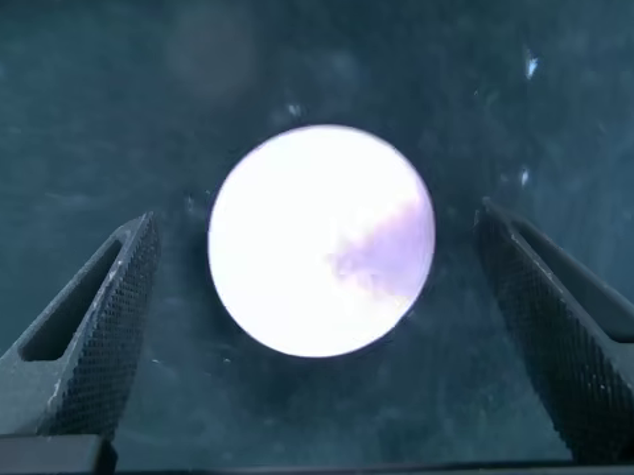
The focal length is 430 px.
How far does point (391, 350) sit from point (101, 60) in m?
0.144

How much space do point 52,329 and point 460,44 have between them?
142 mm

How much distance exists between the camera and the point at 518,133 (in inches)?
5.98

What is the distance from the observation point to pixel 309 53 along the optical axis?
137mm

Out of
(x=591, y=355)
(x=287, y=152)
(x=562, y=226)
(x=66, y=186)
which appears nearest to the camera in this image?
(x=591, y=355)

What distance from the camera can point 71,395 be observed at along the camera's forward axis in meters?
0.072

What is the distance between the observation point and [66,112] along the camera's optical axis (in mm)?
132

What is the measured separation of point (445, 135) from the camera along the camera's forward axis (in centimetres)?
14.9

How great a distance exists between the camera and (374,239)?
0.117 m

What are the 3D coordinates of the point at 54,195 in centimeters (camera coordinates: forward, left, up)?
(13.8, 8.9, 1.4)

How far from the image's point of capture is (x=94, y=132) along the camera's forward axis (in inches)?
5.30

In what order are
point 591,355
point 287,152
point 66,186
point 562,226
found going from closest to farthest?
point 591,355 → point 287,152 → point 66,186 → point 562,226

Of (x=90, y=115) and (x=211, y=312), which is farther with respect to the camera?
(x=211, y=312)

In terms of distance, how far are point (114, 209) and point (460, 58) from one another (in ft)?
0.414

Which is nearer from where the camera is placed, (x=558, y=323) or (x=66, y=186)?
(x=558, y=323)

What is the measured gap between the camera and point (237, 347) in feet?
0.523

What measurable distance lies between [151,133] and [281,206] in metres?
0.057

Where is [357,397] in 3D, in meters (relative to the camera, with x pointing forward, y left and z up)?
(0.170, -0.016, -0.063)

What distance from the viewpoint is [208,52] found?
0.438ft

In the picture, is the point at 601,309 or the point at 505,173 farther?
the point at 505,173

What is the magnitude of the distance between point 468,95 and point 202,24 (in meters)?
0.090

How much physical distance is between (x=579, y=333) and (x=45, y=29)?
163 millimetres

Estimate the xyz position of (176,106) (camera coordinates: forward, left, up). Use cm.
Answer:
(13.6, 4.6, 4.3)
